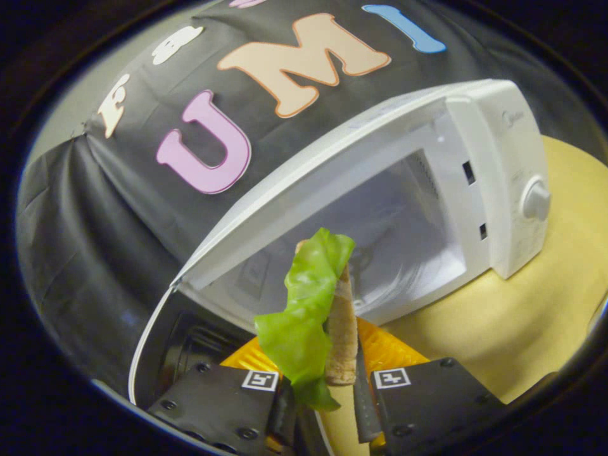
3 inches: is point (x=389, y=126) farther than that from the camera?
Yes.
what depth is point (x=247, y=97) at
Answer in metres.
0.390 metres.
